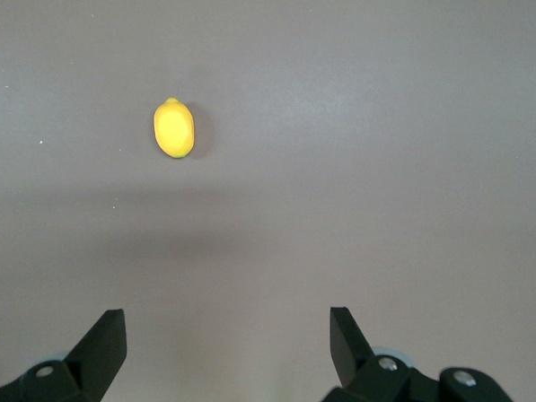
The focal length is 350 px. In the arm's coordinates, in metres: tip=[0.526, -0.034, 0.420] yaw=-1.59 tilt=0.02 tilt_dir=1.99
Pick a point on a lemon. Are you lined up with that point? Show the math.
Lemon: at (173, 124)
Where the gripper would land: (245, 192)
Gap right in the picture ~ -0.103 m
Gap up in the picture ~ 0.111 m
Picture right, in the arm's axes = (cos(yaw), sin(yaw)) = (cos(-1.59), sin(-1.59)) = (-0.019, -1.000)
Picture up, in the arm's axes = (-sin(yaw), cos(yaw)) = (1.000, -0.019)
Move = gap right * picture right + gap up * picture up = -0.103 * (-0.019, -1.000) + 0.111 * (1.000, -0.019) = (0.113, 0.101) m
New position = tip + move = (0.526, -0.034) + (0.113, 0.101) = (0.639, 0.067) m
Length of the move = sqrt(0.113**2 + 0.101**2) = 0.152 m
Lined up (within 0.02 m)? 0.152 >= 0.02, so no
